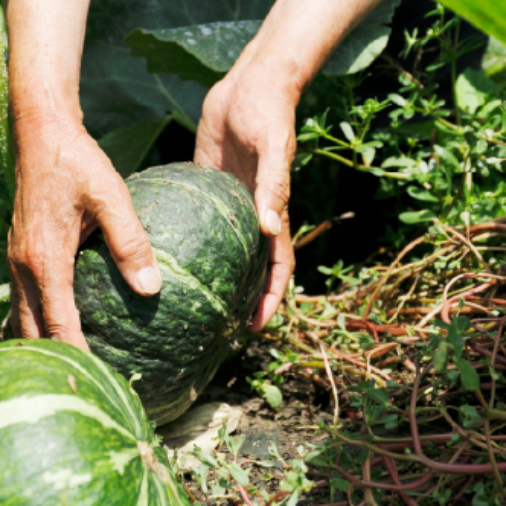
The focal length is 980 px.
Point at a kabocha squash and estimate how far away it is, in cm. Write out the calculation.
Position in the image: (191, 285)
Edges: (148, 413), (212, 169)
Span in the image = √((212 − 148)² + (413 − 169)²) = 252 px
Actual span ≈ 18.1 cm
Depth = focal length × actual span / span in the image = 980 × 18.1 / 252 = 70.4 cm
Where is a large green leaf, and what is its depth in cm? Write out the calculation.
Position in the image: (232, 40)
Edges: (131, 52), (387, 37)
Span in the image = √((387 − 131)² + (52 − 37)²) = 256 px
Actual span ≈ 23.2 cm
Depth = focal length × actual span / span in the image = 980 × 23.2 / 256 = 88.8 cm
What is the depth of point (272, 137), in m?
0.775
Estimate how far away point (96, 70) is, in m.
1.021
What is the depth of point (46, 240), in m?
0.683
